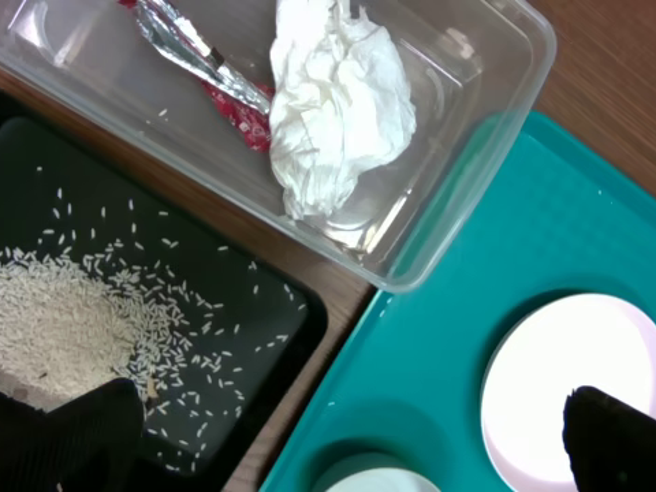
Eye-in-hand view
Input: how far should the hand go to the side and up or down to be in front of the white tissue at (343, 110)
Tell me briefly.
Output: Approximately 8 millimeters left and 25 millimeters up.
Input: How far ahead of your fingertips is the white tissue at (343, 110), counting only the way the gripper faces? Tell me briefly.
Output: About 234 millimeters.
Input: need to line the fingers up with the teal tray at (567, 233), which way, left or right? Tell me briefly.
Output: The teal tray at (567, 233)? right.
